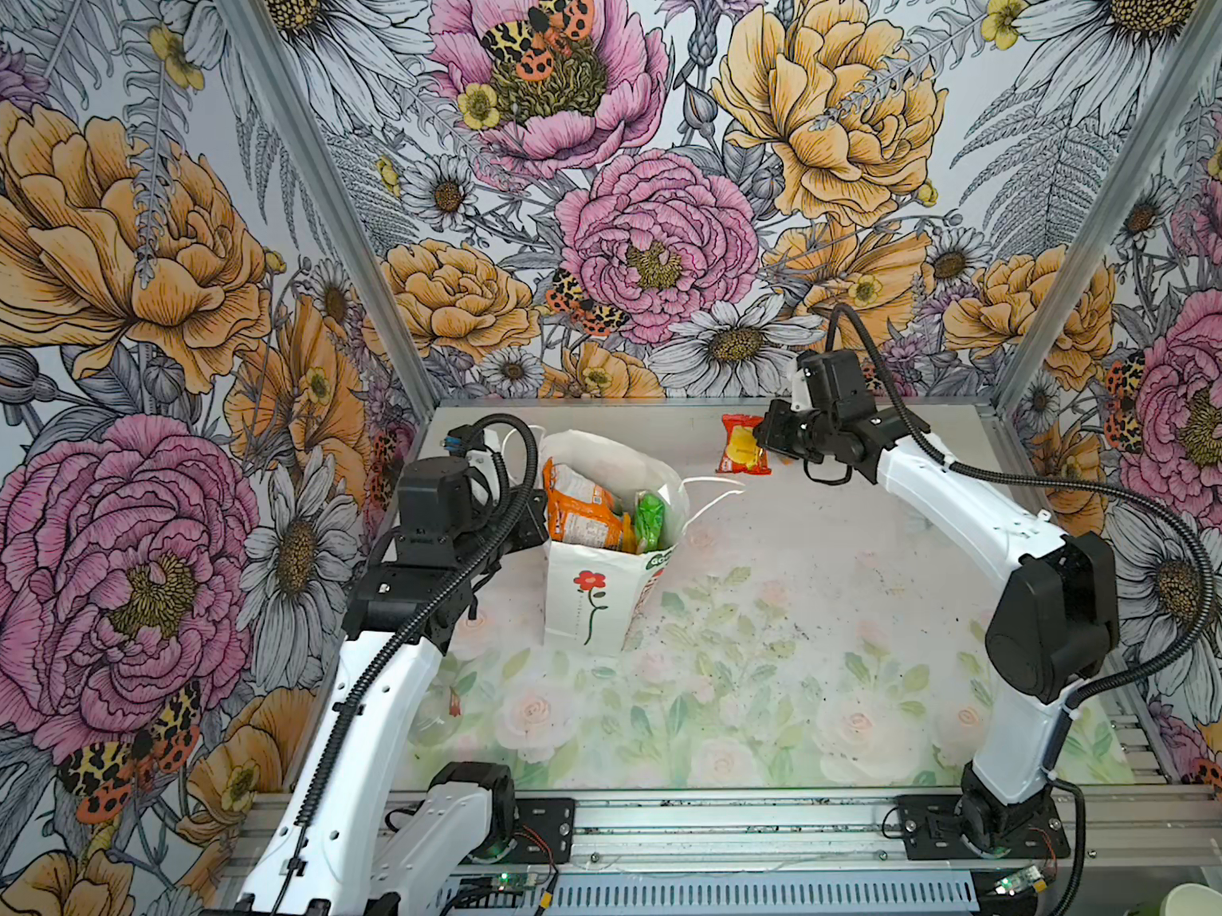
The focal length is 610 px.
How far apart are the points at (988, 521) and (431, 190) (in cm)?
89.8
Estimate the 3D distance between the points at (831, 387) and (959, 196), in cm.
49.6
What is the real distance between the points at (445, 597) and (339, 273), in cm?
73.6
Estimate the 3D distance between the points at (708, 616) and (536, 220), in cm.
68.3
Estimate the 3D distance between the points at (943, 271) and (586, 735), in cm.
93.8
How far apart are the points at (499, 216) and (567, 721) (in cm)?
76.9
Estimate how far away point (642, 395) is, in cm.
126.6
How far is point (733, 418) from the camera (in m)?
0.92
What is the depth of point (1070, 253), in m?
1.02
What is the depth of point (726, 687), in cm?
86.9
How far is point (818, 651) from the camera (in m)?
0.91
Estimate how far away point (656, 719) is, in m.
0.84
